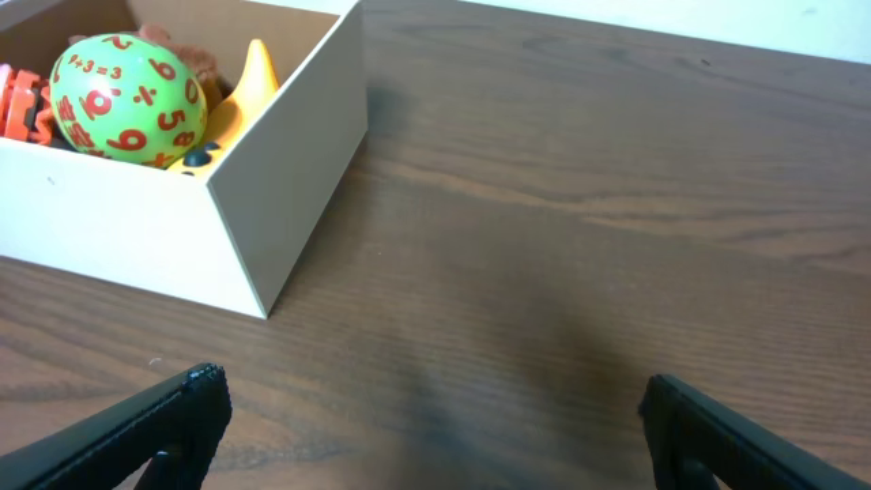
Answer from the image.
Input: How far apart are the jaw tips and the box at <170, 233> in inches?
Output: 6.2
Input: Is the yellow toy at <237, 110> on the gripper's line, within 2 inches?
Output: No
Input: how far do my fingers have to go to hit the green ball at <128, 97>, each way
Answer in inches. Use signs: + is right and down and forward.
Output: (-5.3, -1.9, 5.2)
Input: Does the TCP fall short of the yellow toy at <237, 110> after 4.3 inches along its heading?
Output: Yes
